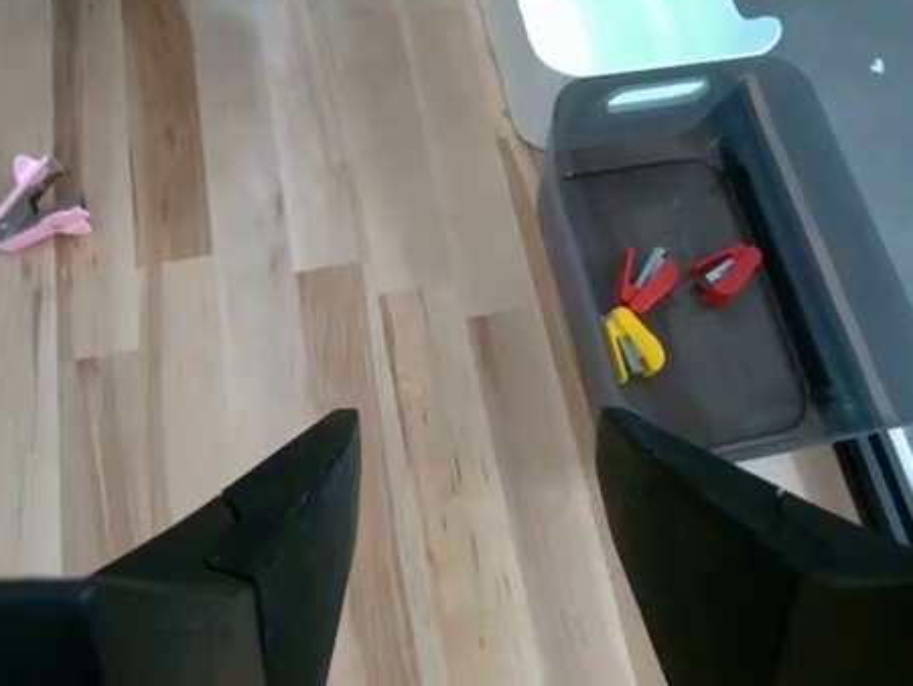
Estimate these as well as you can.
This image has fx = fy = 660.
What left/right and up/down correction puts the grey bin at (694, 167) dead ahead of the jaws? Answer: Right 0.156 meters and up 0.002 meters.
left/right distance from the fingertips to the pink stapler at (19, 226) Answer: Left 0.237 meters.
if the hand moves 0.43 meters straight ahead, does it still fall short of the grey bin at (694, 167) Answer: Nope.
